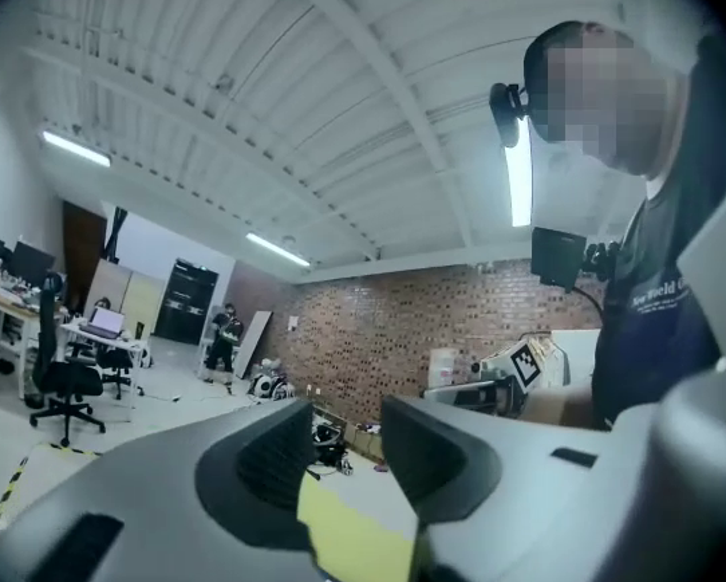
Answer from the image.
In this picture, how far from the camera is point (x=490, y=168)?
Approx. 164cm.
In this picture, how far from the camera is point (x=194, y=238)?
Approx. 296cm.
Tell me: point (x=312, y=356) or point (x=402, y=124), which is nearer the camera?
Point (x=402, y=124).
